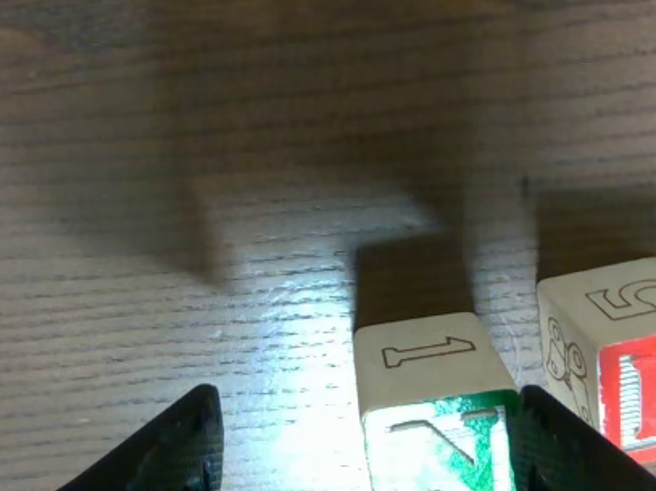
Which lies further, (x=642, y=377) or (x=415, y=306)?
(x=415, y=306)

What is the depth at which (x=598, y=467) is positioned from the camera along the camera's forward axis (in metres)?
0.064

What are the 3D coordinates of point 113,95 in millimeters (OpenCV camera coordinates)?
(-42, -30, 105)

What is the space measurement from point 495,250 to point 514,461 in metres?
0.048

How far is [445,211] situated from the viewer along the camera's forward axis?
11.4 cm

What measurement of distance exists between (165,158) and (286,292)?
3.9 cm

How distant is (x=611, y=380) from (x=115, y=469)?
84 millimetres

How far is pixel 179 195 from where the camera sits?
4.41 inches

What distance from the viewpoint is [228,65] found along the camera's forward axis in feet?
0.338

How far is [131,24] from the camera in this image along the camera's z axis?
10.1cm

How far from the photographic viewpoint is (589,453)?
0.221 feet

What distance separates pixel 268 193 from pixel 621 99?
3.05 inches

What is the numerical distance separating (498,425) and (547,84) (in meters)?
0.069

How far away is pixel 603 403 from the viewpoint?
0.095 metres

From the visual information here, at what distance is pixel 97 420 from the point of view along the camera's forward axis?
131 mm

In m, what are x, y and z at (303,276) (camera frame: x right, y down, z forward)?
(-0.005, 0.007, 0.119)

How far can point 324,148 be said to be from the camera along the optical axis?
0.109 m

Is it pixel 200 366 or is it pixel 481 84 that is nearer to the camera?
pixel 481 84

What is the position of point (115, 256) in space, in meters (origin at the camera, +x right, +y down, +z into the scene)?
(-0.046, 0.002, 0.117)

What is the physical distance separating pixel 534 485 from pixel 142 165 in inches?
3.61
